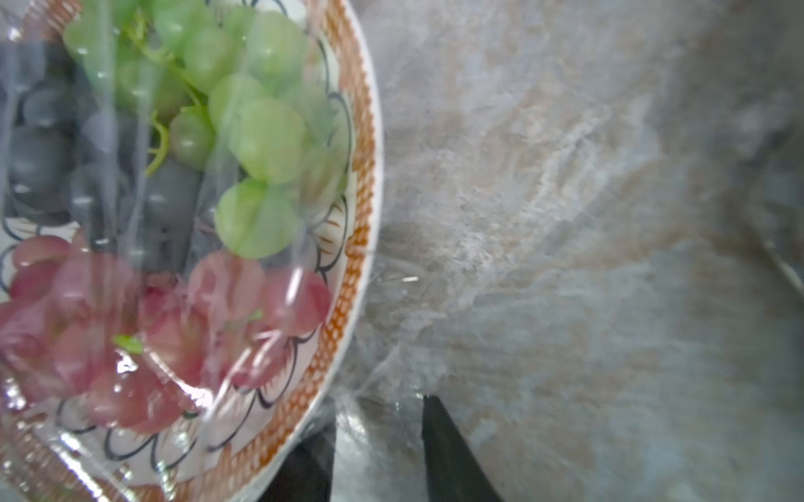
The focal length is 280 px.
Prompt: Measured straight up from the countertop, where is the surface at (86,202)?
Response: 0.045 meters

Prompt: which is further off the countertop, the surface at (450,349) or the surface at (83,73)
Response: The surface at (83,73)

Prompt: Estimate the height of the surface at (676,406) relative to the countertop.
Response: 0.000 meters

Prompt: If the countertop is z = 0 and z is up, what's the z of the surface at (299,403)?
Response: 0.031 meters

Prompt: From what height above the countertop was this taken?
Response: 0.108 meters

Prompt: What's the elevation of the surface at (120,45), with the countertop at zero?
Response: 0.042 meters

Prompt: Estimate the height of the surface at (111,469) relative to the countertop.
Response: 0.032 meters

